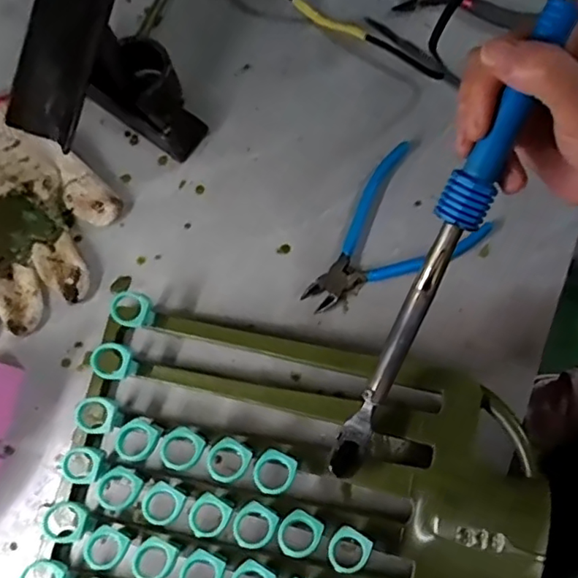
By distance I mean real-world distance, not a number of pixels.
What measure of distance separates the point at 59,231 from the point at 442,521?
36.5cm

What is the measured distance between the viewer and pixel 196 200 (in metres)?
0.489

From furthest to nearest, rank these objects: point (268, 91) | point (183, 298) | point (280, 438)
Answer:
1. point (268, 91)
2. point (183, 298)
3. point (280, 438)

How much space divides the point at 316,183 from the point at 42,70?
0.209 m

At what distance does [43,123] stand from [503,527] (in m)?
0.430

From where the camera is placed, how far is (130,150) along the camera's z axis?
0.515 metres

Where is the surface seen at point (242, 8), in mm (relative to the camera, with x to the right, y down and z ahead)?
(-38, -246, 551)

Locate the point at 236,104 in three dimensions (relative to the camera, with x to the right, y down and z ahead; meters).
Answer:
(-0.042, -0.153, 0.515)

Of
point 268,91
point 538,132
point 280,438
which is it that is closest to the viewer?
point 538,132

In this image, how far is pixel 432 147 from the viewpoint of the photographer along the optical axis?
474 mm

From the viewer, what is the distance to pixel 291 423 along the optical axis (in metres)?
0.418

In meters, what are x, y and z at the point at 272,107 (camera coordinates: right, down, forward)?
(-0.011, -0.150, 0.505)

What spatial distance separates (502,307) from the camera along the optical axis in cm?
42.0

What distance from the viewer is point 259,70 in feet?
1.714

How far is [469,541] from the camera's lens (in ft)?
1.076

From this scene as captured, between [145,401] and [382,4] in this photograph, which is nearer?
[145,401]

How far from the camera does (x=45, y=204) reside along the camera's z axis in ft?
1.611

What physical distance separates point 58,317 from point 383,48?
0.348 m

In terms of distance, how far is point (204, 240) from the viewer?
47.5 centimetres

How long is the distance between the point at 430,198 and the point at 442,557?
0.896ft

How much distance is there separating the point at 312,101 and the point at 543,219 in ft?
0.697

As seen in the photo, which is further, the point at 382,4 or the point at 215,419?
the point at 382,4

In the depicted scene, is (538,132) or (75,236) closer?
(538,132)
